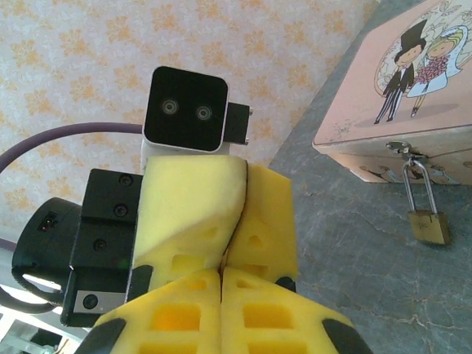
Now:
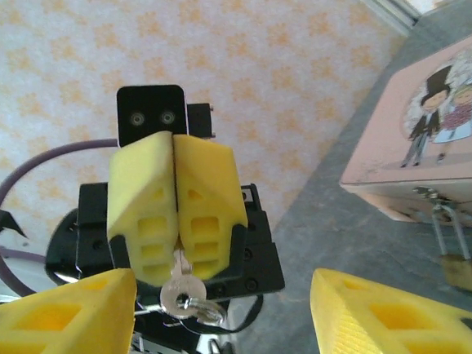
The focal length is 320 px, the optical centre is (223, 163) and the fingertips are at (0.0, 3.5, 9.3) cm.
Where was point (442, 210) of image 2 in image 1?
[413, 165]
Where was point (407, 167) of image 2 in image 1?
[381, 123]
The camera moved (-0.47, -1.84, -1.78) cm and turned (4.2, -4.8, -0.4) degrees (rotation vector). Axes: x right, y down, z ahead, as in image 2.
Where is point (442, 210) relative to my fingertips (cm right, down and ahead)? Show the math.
In image 1: (413, 165)
Lens distortion: small
Corrected for the turn = (413, 165) rotated by (-4.2, 4.8, 0.4) degrees = (452, 191)
Shift in y = 191 - 210 = -19 px
Pixels from centre = 191 - 163 = 28 px
Depth = (focal length * move down - pixels from centre * move ahead) / shift = (320 * (-1.84) - 28 * (-1.78)) / (-19) = (-588.8 - (-49.84)) / (-19) = -538.96 / (-19) = 28.4 cm
Right of the camera ~ 19.7 cm
Down from the camera ~ 4.2 cm
From the fingertips = (right, down, depth) - fingertips = (19.7, 4.2, 28.4) - (0.0, 3.5, 9.3) = (19.7, 0.7, 19.1) cm
Between the fingers? no
